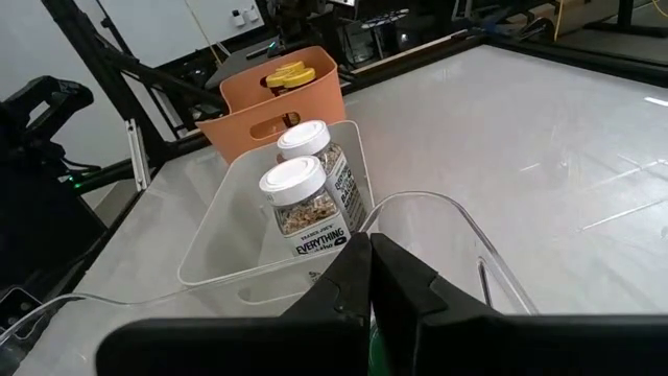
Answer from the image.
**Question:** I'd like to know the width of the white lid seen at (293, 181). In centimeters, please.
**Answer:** 3.8 cm.

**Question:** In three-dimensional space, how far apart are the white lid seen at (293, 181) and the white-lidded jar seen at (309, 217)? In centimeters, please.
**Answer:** 2.8 cm.

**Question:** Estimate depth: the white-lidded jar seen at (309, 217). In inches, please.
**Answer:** 8.6 in.

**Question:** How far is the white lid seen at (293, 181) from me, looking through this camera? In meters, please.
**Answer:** 0.206 m.

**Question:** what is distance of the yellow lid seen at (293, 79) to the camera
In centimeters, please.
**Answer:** 49.5 cm.

